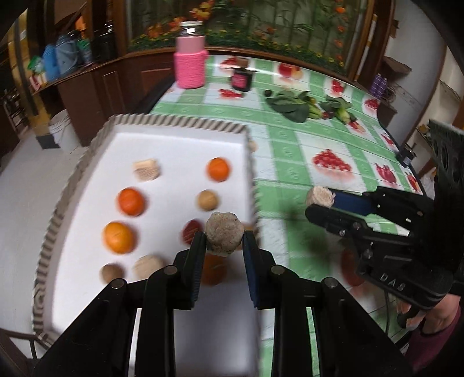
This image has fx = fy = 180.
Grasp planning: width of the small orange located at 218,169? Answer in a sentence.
It's about 2.8 centimetres across.
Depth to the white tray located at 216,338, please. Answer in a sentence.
That's 12.3 centimetres.
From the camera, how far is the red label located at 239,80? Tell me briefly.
Roughly 39.6 centimetres from the viewpoint.
